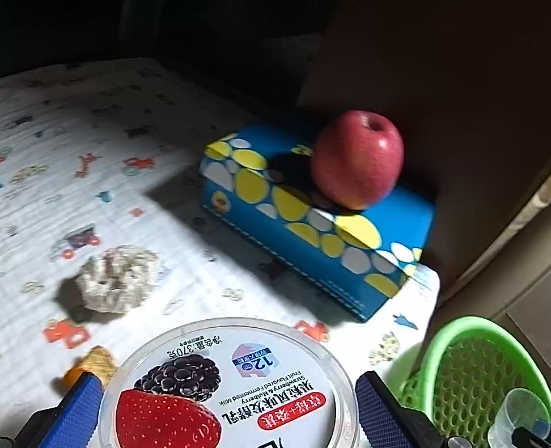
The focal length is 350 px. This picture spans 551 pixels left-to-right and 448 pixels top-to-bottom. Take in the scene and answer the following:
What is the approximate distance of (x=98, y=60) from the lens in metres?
0.609

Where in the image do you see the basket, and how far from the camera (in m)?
(483, 350), 0.350 m

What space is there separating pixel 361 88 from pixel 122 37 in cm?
54.8

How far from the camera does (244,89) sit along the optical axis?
645 millimetres

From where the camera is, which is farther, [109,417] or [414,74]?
[414,74]

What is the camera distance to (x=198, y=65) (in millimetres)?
673

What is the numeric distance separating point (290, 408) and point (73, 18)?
0.743 m

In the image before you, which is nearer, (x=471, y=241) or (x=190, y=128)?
(x=471, y=241)

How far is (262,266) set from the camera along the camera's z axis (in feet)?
1.160

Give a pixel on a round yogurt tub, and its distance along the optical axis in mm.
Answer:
(228,429), 89 mm

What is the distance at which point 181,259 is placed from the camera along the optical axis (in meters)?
0.328

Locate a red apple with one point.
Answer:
(358,160)

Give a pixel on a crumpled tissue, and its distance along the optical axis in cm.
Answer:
[120, 279], 23.9 cm

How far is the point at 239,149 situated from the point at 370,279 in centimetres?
17.4

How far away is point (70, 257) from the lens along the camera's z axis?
0.937ft

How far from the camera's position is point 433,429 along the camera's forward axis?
0.077 meters

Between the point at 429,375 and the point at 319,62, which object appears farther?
the point at 319,62

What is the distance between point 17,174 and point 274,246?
12.52 inches

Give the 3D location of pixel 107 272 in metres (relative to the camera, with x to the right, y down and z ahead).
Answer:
(-0.130, 0.035, 0.248)

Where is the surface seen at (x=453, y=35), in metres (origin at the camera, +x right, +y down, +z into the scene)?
(0.200, -0.213, 0.308)

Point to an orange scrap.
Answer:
[94, 364]

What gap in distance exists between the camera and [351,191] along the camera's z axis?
29.3 centimetres
